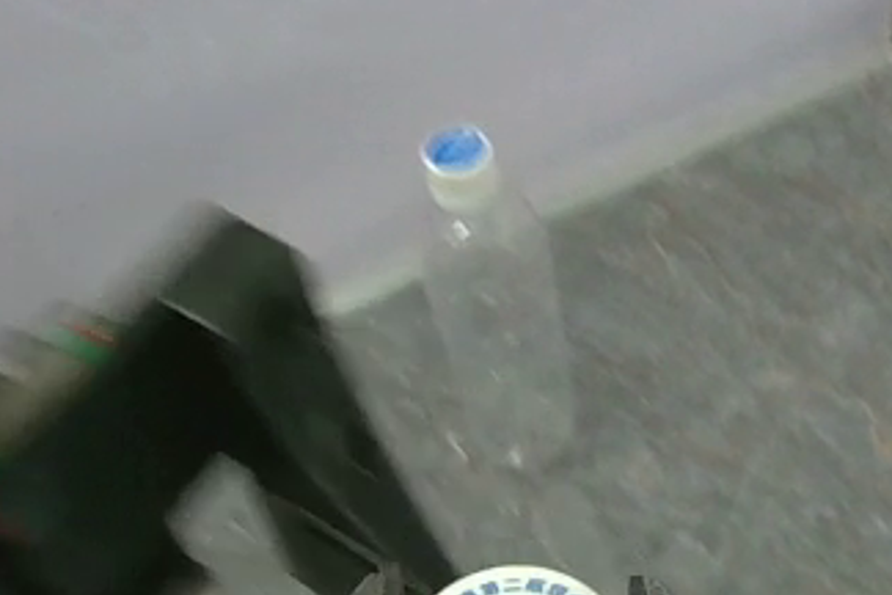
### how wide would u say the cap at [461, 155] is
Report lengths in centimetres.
2.9 centimetres

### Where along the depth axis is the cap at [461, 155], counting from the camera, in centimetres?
46.1 centimetres

